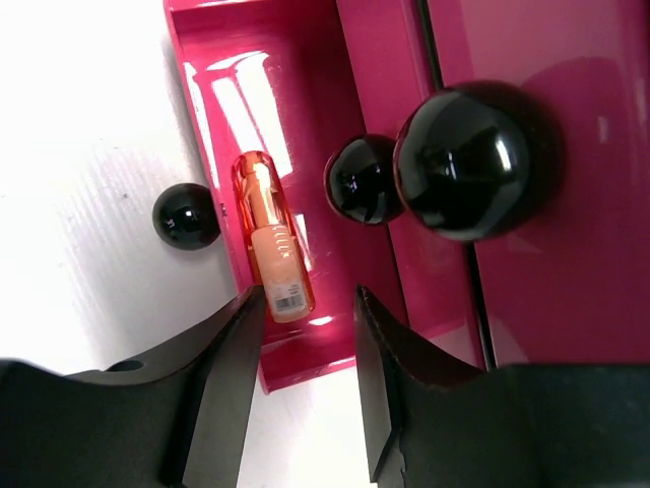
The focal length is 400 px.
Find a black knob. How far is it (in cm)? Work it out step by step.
Position in the image: (186, 223)
Edge pixels: (176, 185), (192, 249)
Span in pixels = √((192 - 176)² + (249 - 185)²) = 66 px
Actual span ≈ 2.8 cm
Depth = focal length · actual span / span in pixels = 400 · 2.8 / 66 = 17.0 cm
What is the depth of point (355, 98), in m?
0.208
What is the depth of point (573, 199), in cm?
7.4
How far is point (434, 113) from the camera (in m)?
0.076
